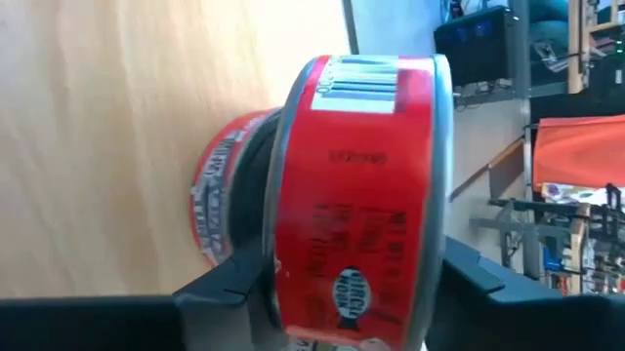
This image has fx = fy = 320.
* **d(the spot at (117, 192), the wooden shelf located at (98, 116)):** 3 cm
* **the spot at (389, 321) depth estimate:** 7 cm
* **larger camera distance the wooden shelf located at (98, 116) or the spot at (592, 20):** The spot at (592, 20)
